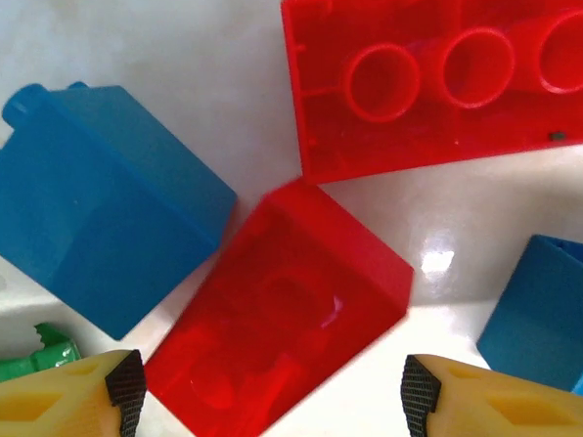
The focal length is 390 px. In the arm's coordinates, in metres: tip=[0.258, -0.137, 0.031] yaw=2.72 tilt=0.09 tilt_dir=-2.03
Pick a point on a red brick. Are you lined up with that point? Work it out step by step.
Red brick: pixel (277, 326)
Going straight down, the gripper lands at: (273, 371)
Error right in the picture ≈ 0.000 m
Error up in the picture ≈ 0.021 m
Picture right, in the arm's axes = (cos(yaw), sin(yaw)) = (cos(2.72), sin(2.72)) = (-0.912, 0.409)
Picture up, in the arm's axes = (-sin(yaw), cos(yaw)) = (-0.409, -0.912)
Move = error right * picture right + error up * picture up = 0.000 * (-0.912, 0.409) + 0.021 * (-0.409, -0.912) = (-0.009, -0.019) m
Goal = tip + move = (0.258, -0.137) + (-0.009, -0.019) = (0.249, -0.156) m
Length of the move = sqrt((-0.009)^2 + (-0.019)^2) = 0.021 m
Lined up (within 0.02 m)? 0.021 >= 0.02, so no
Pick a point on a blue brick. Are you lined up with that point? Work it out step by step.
Blue brick: pixel (91, 228)
Going straight down, the gripper lands at: (273, 371)
Error right in the picture ≈ -0.033 m
Error up in the picture ≈ 0.041 m
Picture right, in the arm's axes = (cos(yaw), sin(yaw)) = (cos(2.72), sin(2.72)) = (-0.912, 0.409)
Picture up, in the arm's axes = (-sin(yaw), cos(yaw)) = (-0.409, -0.912)
Move = error right * picture right + error up * picture up = -0.033 * (-0.912, 0.409) + 0.041 * (-0.409, -0.912) = (0.013, -0.051) m
Goal = tip + move = (0.258, -0.137) + (0.013, -0.051) = (0.271, -0.188) m
Length of the move = sqrt(0.013^2 + (-0.051)^2) = 0.053 m
Lined up (within 0.02 m)? 0.053 >= 0.02, so no
